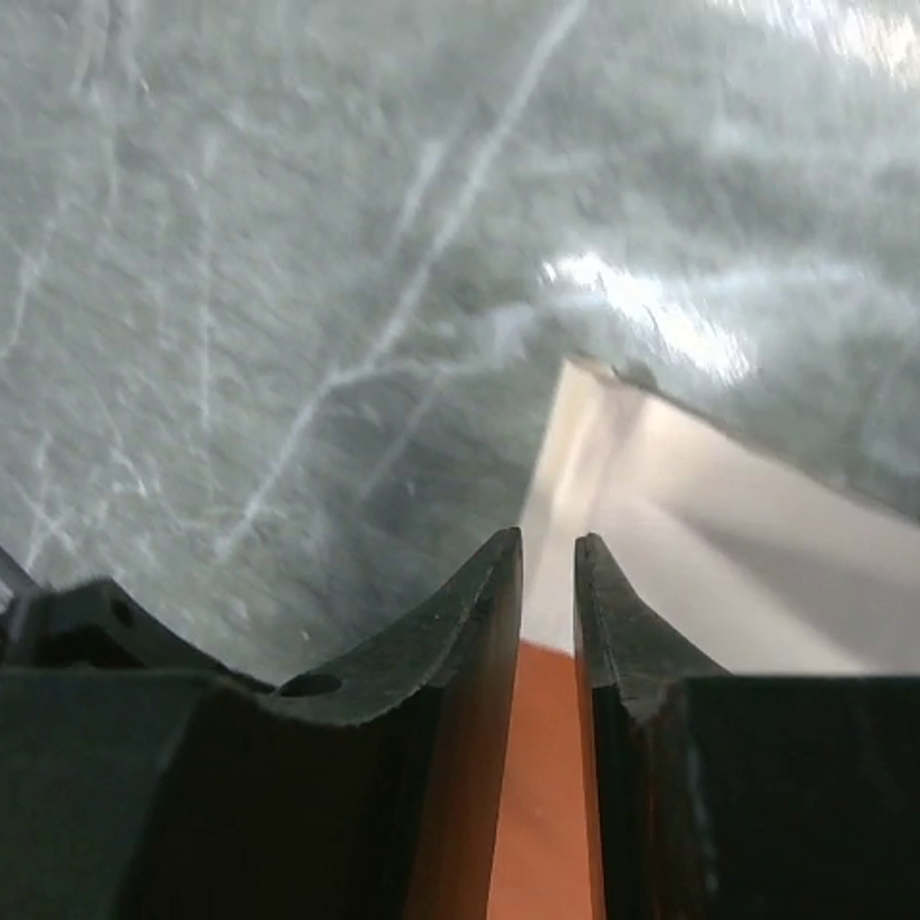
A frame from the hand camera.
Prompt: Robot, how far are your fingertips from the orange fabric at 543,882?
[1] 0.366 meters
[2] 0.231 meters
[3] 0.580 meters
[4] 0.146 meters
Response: 4

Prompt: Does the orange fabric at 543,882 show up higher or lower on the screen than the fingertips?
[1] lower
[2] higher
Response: 1

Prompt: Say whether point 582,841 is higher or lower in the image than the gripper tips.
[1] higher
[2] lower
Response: 2

